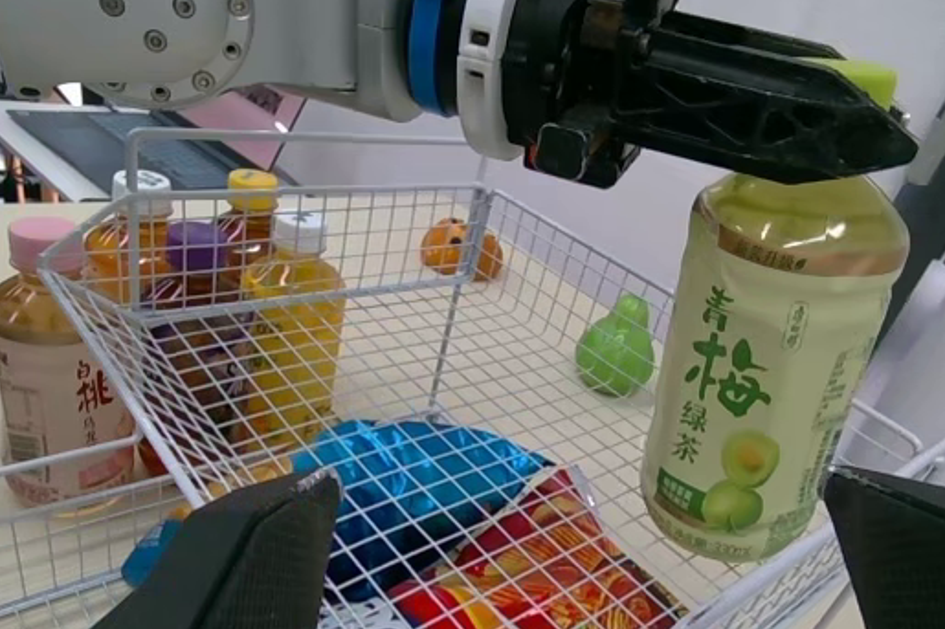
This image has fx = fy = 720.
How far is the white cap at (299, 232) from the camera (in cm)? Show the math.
Real span ≈ 2.8 cm
Opposite edges: (274, 232), (323, 232)
Span in the image = 323 − 274 = 49 px
Distance = focal length × real span / span in the image = 720 × 2.8 / 49 = 41.1 cm
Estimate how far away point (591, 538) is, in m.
0.330
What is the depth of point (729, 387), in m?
0.204
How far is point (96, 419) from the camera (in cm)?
36.1
